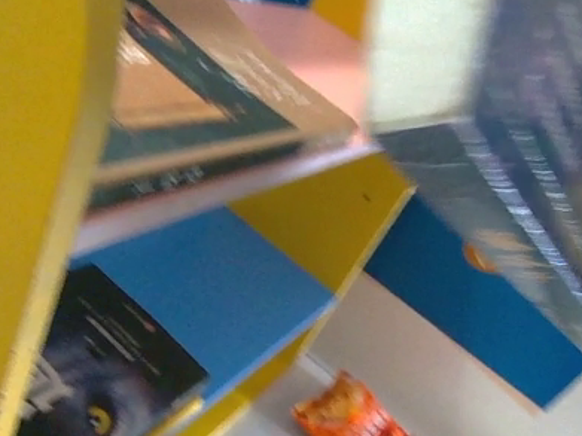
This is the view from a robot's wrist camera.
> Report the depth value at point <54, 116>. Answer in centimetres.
16 cm
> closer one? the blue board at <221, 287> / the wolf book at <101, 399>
the wolf book
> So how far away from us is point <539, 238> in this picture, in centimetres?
10 cm
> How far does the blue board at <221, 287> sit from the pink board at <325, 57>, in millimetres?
260 mm
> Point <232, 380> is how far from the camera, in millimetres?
526 mm
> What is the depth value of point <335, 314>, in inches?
34 in
